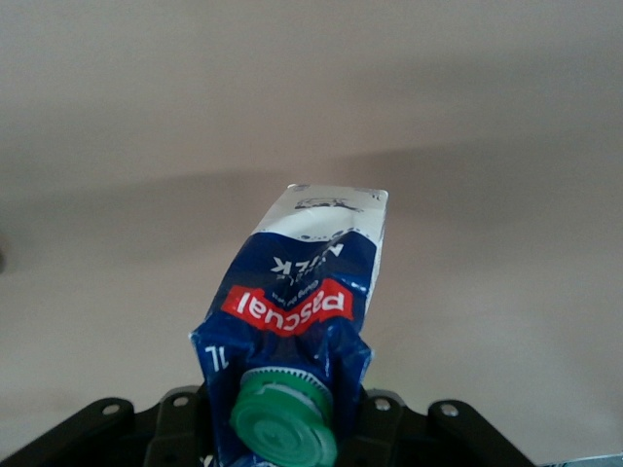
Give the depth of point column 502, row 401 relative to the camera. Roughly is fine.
I'd say 0.66m.
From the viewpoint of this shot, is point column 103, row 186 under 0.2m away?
no
